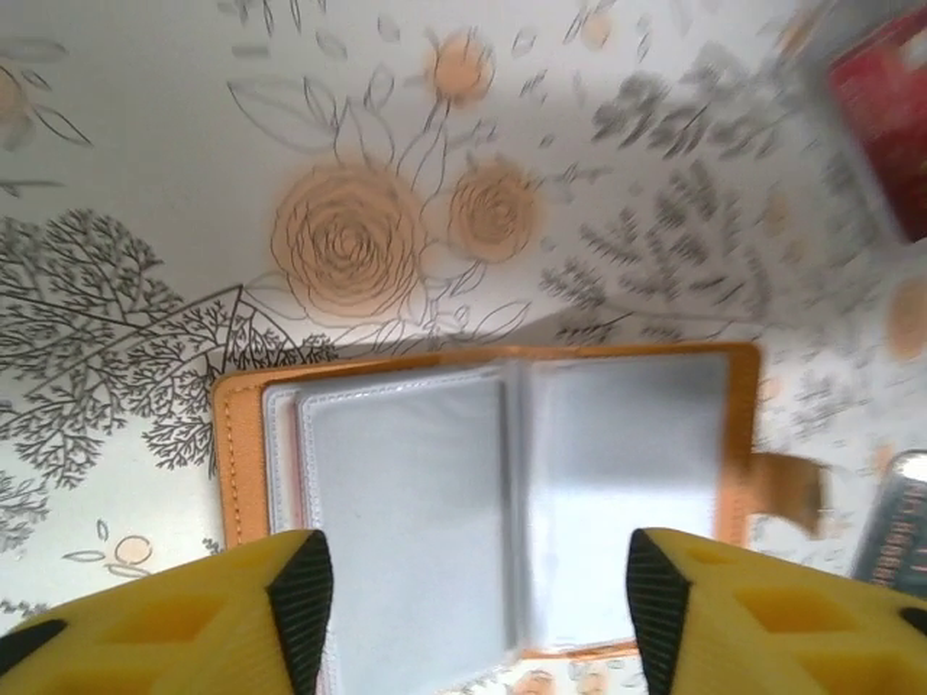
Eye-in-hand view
Scanning the camera image from right to left, does the red VIP card @ x=877, y=83 show up later than the gripper?
no

Would the red VIP card @ x=877, y=83 sit on the right once the photo is rotated through 180 degrees?
no

If the photo were rotated 90 degrees clockwise, which would be further left: the red VIP card @ x=877, y=83 or the grey credit card @ x=892, y=549?
the grey credit card

From the camera's view, if a tape measure were pulled out from the gripper to reach the grey credit card @ x=892, y=549, which way would it extend, left or right?
right

